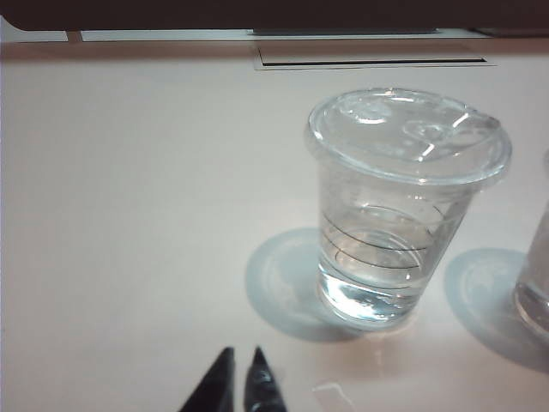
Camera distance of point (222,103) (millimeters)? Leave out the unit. 502
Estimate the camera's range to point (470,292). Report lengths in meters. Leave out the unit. 0.269
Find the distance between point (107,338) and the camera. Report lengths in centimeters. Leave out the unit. 23.4
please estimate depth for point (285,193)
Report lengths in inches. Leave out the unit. 13.9
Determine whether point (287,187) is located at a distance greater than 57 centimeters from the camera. No.
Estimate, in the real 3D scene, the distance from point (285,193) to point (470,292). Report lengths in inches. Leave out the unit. 6.6
